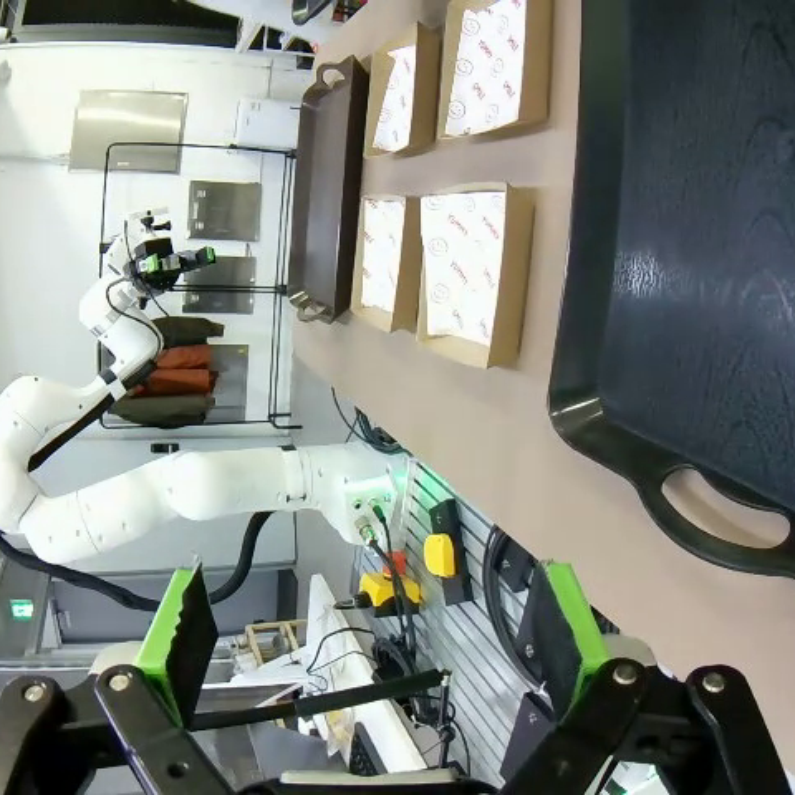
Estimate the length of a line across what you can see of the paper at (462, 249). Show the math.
Physical span ≈ 12.6 cm
Edges: (462, 194), (462, 337)
Apparent span = 337 - 194 = 143 px
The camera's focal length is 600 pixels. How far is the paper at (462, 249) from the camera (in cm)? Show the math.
Depth = focal length * physical span / apparent span = 600 * 12.6 / 143 = 52.9 cm
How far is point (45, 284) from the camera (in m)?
3.864
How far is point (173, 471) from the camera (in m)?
0.968
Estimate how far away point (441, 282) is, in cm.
54.0
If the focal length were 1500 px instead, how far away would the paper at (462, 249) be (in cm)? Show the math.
Depth = focal length * physical span / apparent span = 1500 * 12.6 / 143 = 132.2 cm
